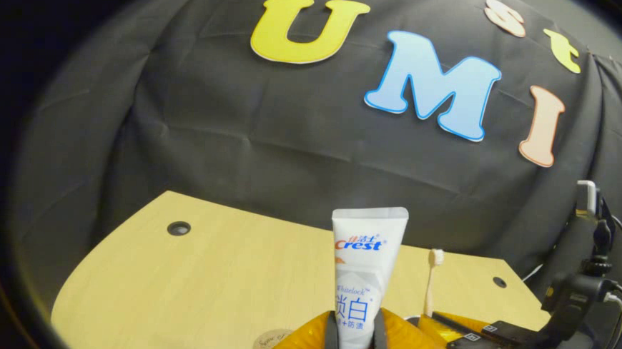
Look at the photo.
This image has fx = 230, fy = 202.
Between the spot at pixel (541, 230) and the toothpaste near (364, 271), the object deeper in the scene is the spot at pixel (541, 230).
The counter near (181, 290) has a depth from the camera of 31.5 centimetres.
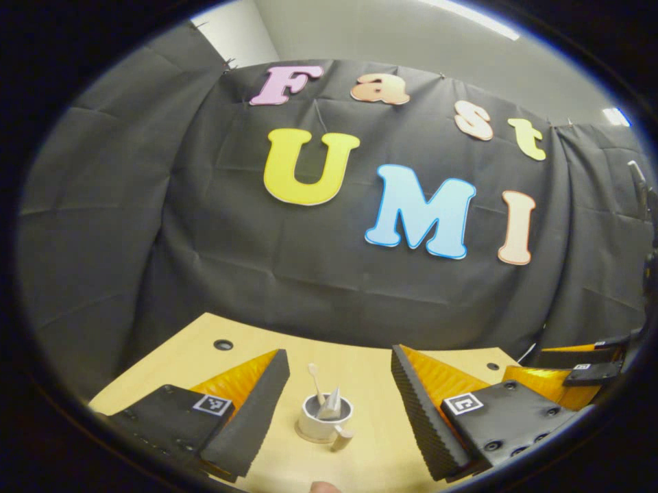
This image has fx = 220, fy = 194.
Between the spot at pixel (519, 306) and the spot at pixel (216, 361), the object deeper in the scene is the spot at pixel (519, 306).
The spot at pixel (363, 342) has a depth from the camera of 81.2 centimetres.
